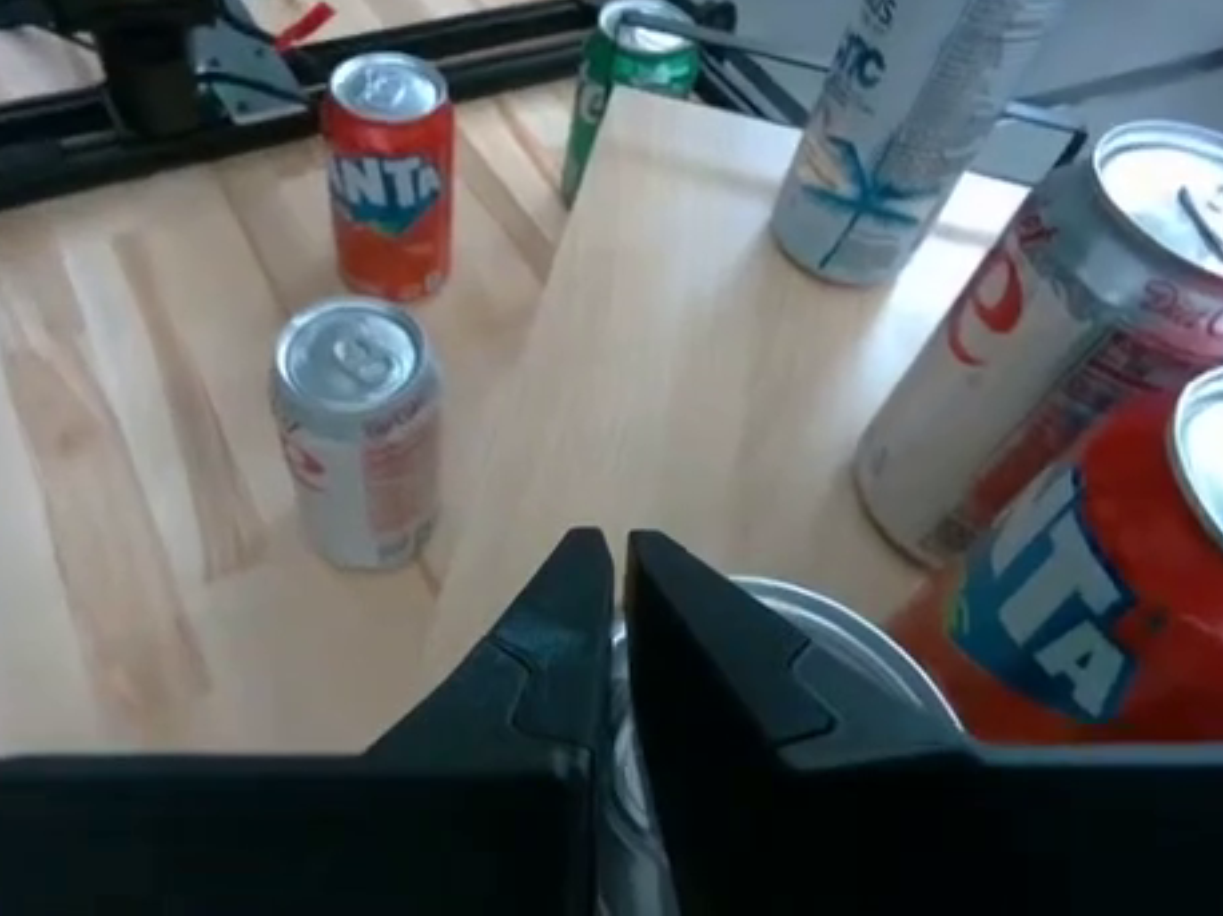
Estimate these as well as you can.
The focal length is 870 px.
Prompt: The green can at <623, 54> is how far from the camera in centimetres?
Response: 45.8cm

Prompt: For a two-finger grasp, how wide is the silver can at <359, 436> in centimetres?
Response: 5.8cm

Prompt: How distant is the silver can at <359, 436> from the red Fanta can at <1117, 583> in centimetres?
Response: 23.4cm

